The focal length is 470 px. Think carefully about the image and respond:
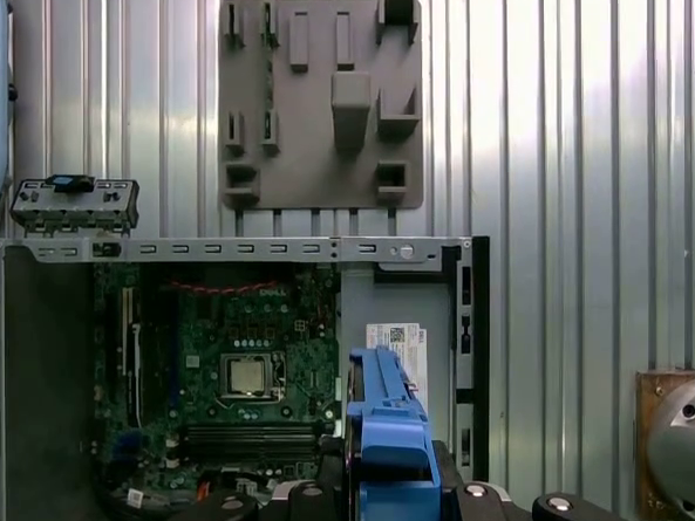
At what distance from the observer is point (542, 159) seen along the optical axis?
488 millimetres

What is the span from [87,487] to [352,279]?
0.358 metres

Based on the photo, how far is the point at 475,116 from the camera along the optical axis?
489mm

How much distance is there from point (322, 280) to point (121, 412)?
24.3 centimetres

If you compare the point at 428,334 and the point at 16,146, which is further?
the point at 16,146

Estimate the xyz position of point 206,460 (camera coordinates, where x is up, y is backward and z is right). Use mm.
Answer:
(-200, -458, -140)

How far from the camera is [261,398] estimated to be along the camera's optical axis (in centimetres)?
46.1

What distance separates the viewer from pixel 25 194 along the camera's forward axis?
0.350 metres

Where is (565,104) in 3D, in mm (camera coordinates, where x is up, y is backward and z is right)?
(166, -490, 232)

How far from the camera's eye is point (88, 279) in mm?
463

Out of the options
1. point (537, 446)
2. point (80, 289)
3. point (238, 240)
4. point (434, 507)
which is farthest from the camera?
point (537, 446)

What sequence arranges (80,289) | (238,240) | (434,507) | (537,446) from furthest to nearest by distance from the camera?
(537,446), (80,289), (238,240), (434,507)

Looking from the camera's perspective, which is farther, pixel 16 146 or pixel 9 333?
pixel 16 146

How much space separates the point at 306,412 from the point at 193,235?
21.6cm

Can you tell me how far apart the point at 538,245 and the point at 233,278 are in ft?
1.070

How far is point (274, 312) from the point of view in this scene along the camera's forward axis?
465 millimetres

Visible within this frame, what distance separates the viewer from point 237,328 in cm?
45.8

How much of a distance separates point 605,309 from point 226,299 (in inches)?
15.64

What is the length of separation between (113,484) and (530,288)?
458 millimetres

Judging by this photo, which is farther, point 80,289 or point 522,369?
point 522,369

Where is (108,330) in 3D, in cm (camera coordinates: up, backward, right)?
(-7.0, -46.4, -23.9)

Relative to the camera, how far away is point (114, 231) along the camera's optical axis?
0.360m

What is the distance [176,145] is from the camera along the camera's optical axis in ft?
1.600
